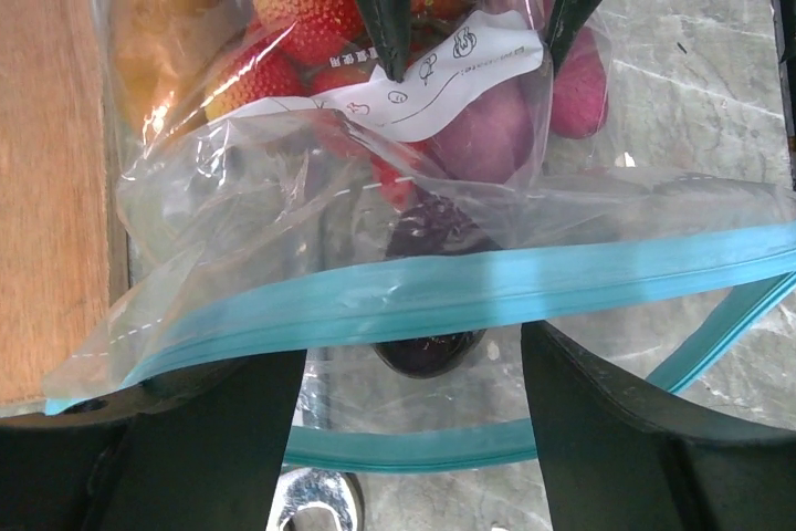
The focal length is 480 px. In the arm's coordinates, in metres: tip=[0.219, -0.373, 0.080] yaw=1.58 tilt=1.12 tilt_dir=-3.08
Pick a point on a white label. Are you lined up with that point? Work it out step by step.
White label: pixel (494, 50)
Where the gripper would land if lowered straight down: (413, 324)
Gap right in the picture ~ 0.027 m
Gap up in the picture ~ 0.081 m
Picture right, in the arm's axes = (cos(yaw), sin(yaw)) = (cos(1.58), sin(1.58)) = (-0.009, 1.000)
Picture up, in the arm's axes = (-sin(yaw), cos(yaw)) = (-1.000, -0.009)
Move = gap right * picture right + gap up * picture up = 0.027 * (-0.009, 1.000) + 0.081 * (-1.000, -0.009) = (-0.081, 0.026) m
New position = tip + move = (0.219, -0.373) + (-0.081, 0.026) = (0.138, -0.347) m
Length of the move = sqrt((-0.081)**2 + 0.026**2) = 0.085 m
Lined up (within 0.02 m)? 0.085 >= 0.02, so no
